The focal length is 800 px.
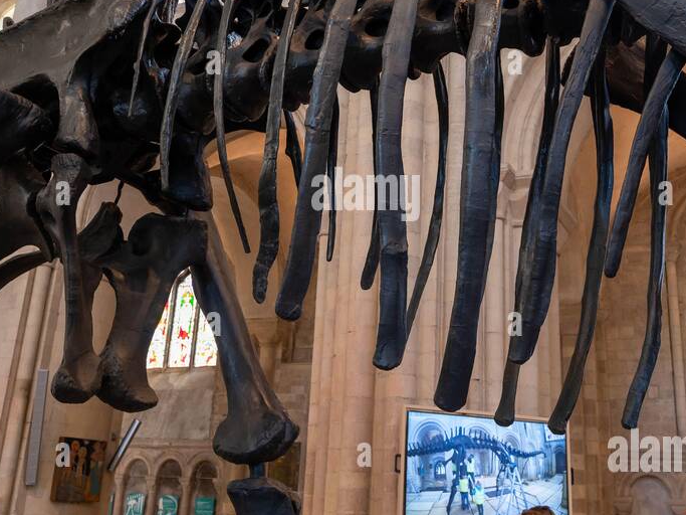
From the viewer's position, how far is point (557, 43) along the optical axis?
2104mm

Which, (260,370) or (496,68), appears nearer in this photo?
(496,68)

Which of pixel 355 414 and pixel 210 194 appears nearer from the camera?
pixel 210 194

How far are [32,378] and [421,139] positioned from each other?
544cm

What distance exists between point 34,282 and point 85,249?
7296 mm

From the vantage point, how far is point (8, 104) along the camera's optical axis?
2788mm

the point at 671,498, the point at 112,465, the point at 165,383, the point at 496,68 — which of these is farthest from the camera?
the point at 165,383

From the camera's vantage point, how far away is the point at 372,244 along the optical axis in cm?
217

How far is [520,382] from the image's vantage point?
275 inches

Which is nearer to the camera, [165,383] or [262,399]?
[262,399]

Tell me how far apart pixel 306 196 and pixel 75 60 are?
1196mm

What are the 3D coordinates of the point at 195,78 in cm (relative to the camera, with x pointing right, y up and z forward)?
(-48, 58, 260)

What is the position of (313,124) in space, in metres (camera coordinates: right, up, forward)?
(-0.07, 0.34, 2.02)

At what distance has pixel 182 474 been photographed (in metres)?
18.2

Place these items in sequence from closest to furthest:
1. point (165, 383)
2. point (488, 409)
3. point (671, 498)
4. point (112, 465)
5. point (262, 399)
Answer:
point (262, 399), point (488, 409), point (112, 465), point (671, 498), point (165, 383)

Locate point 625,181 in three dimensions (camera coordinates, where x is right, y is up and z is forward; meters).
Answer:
(0.55, 0.15, 1.55)

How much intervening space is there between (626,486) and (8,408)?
985cm

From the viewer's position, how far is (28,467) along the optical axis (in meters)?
9.30

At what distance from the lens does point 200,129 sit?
2776mm

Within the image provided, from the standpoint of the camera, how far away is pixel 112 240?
3.04m

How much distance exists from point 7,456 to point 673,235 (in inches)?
449

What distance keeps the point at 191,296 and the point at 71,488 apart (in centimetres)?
1001

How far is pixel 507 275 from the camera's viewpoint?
745 cm
